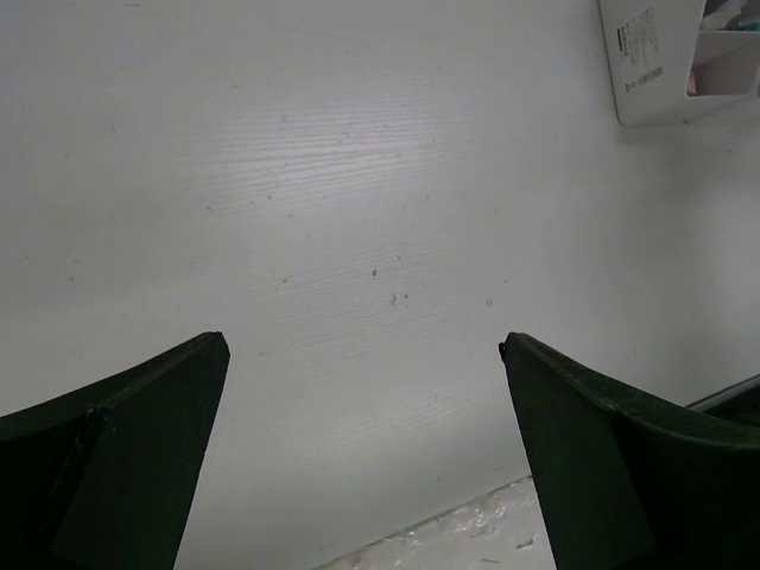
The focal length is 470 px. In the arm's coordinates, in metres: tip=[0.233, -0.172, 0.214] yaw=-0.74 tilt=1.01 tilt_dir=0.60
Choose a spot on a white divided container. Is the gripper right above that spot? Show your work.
White divided container: at (656, 40)
Where the gripper would land: (280, 335)
Gap right in the image ≈ 0.323 m
Gap up in the image ≈ 0.259 m
Image right, in the arm's axes = (cos(yaw), sin(yaw)) = (cos(-0.74), sin(-0.74)) = (0.738, -0.674)
Image up, in the arm's axes = (-sin(yaw), cos(yaw)) = (0.674, 0.738)
Move = gap right × image right + gap up × image up = 0.323 × (0.738, -0.674) + 0.259 × (0.674, 0.738) = (0.413, -0.027) m
New position = tip + move = (0.233, -0.172) + (0.413, -0.027) = (0.646, -0.199) m
Length of the move = √(0.413² + (-0.027)²) = 0.414 m
Lined up (within 0.02 m)? 0.414 ≥ 0.02, so no
